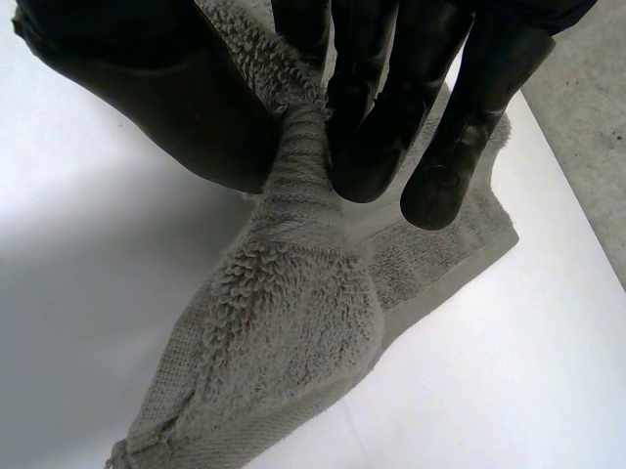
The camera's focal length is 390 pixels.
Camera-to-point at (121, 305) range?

Approx. 15.9 cm

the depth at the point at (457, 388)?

Approx. 26.2 cm

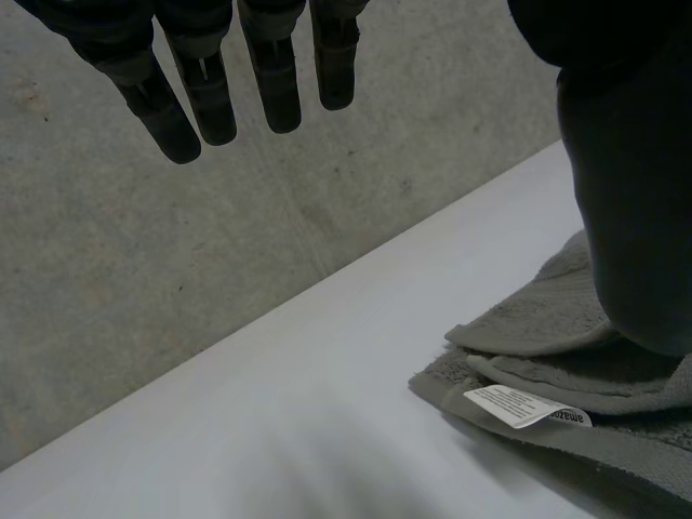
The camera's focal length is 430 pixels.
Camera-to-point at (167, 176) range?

Approx. 60.4 cm

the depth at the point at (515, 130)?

Approx. 87.4 cm

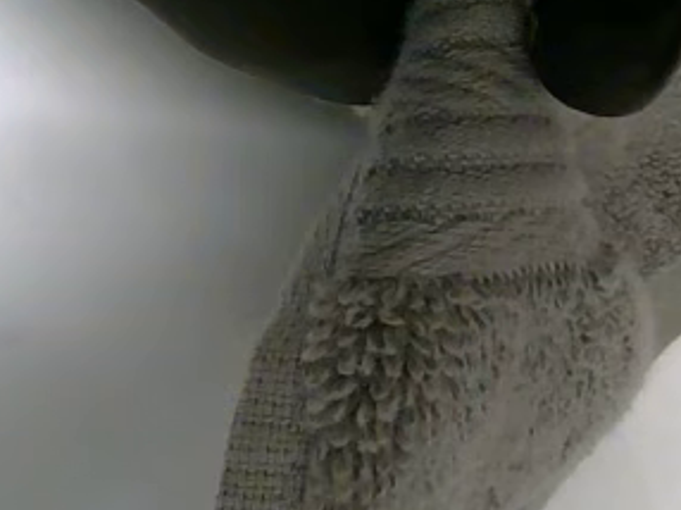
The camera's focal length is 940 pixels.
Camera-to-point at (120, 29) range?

Approx. 21.0 cm

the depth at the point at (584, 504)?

Approx. 21.3 cm

